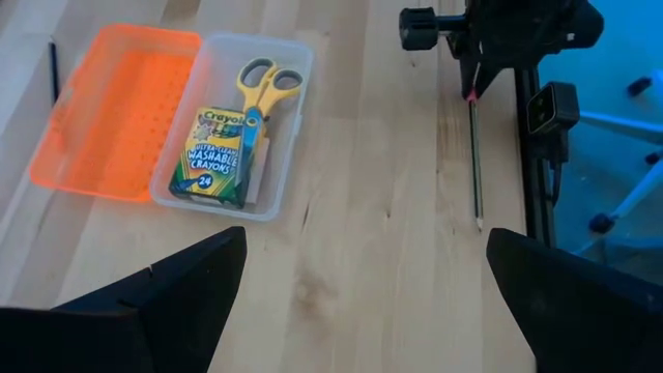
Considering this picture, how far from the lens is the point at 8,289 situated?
13.46 inches

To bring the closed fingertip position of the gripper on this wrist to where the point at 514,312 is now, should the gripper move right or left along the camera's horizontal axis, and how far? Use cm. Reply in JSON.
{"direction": "right", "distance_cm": 4.1}

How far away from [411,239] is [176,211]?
10.07 inches

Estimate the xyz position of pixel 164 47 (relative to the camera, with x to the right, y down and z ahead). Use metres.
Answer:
(-0.218, -0.183, 0.426)

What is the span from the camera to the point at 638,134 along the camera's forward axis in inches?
44.46

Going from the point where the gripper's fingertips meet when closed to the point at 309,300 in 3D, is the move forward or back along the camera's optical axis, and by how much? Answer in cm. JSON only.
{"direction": "forward", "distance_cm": 22.3}

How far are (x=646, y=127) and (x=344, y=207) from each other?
4.230ft

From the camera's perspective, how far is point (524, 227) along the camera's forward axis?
35.5cm

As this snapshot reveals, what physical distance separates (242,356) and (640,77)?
173.8 cm

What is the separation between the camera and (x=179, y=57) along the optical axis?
0.432 metres

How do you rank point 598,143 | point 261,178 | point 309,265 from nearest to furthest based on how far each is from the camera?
point 309,265, point 261,178, point 598,143

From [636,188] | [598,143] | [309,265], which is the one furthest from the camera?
[598,143]

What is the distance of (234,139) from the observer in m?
0.347

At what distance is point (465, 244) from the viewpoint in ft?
1.146

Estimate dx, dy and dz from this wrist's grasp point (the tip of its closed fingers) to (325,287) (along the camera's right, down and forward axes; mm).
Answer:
(-19, 79, 227)

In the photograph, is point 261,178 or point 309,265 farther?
point 261,178

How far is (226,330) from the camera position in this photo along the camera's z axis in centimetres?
32.5

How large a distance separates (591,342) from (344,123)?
0.349 meters

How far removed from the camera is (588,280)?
6.9 centimetres

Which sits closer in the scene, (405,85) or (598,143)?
(405,85)

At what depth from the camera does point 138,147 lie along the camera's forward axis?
0.389m

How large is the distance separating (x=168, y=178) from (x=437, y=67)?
342mm

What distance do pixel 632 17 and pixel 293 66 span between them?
177.1cm

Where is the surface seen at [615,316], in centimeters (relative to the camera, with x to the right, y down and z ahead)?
(5.3, 2.4, 6.3)

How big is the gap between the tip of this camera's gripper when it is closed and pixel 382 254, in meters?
0.245

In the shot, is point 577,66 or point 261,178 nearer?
point 261,178

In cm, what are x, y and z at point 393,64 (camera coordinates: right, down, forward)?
(7.4, -15.9, 42.5)
